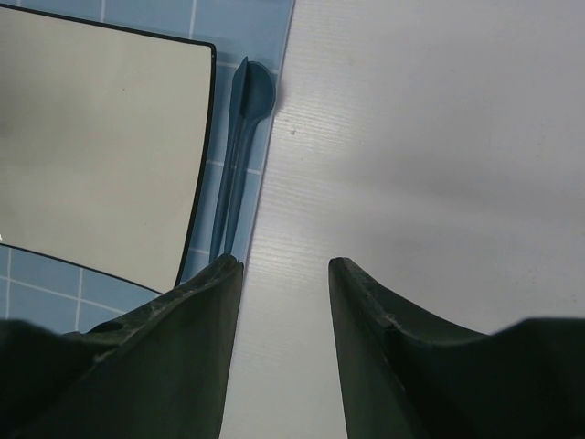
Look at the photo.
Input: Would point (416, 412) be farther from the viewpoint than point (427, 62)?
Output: no
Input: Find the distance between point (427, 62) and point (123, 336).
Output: approx 28.4 centimetres
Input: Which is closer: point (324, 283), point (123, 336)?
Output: Should be point (123, 336).
